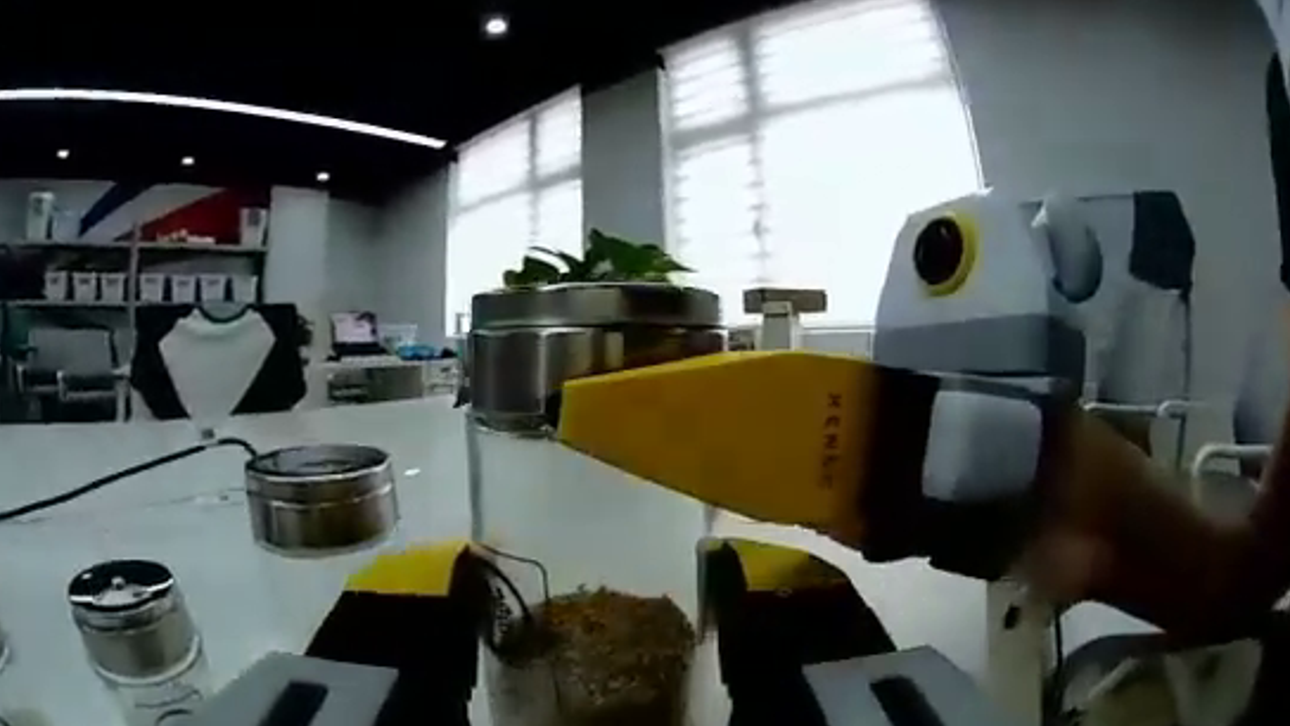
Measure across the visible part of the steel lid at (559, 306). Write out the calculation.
Physical size ~ 4.7 cm
Opposite edges: (472, 308), (719, 303)
Size in pixels = sqrt((719 - 472)**2 + (308 - 303)**2) = 247 px
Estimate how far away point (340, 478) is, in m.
0.134
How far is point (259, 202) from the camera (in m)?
4.121
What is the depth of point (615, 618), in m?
0.084
